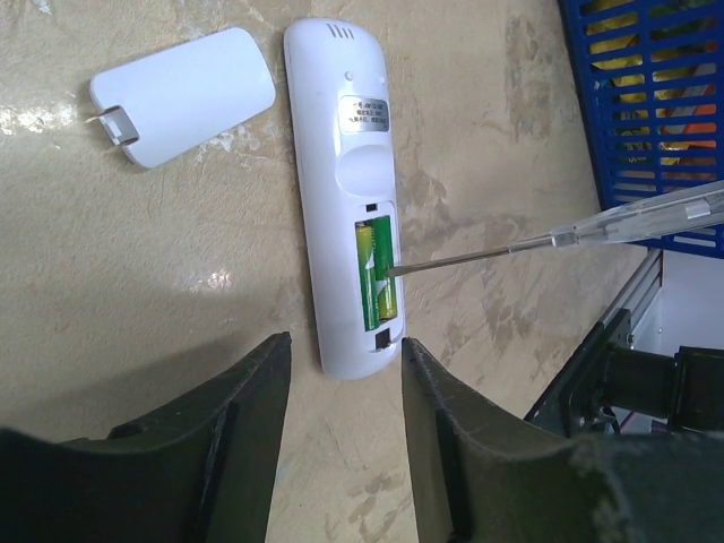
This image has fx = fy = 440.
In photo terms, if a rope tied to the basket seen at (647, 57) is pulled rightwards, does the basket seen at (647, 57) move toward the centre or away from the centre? Away from the centre.
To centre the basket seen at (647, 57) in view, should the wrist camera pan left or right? Right.
